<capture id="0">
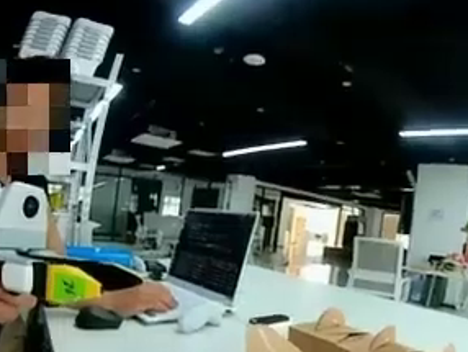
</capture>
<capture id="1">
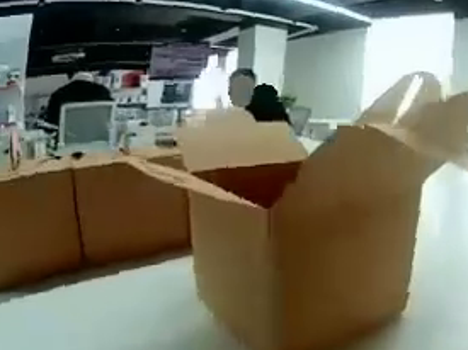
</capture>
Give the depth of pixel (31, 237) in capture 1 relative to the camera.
0.8 ft
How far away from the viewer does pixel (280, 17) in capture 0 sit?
8.8 ft
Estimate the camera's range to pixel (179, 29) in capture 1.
18.8 ft
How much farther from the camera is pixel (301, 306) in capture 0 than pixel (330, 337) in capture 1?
2.6 ft
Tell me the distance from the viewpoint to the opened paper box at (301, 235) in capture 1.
0.4 ft
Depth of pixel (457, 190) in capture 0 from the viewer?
14.6 ft
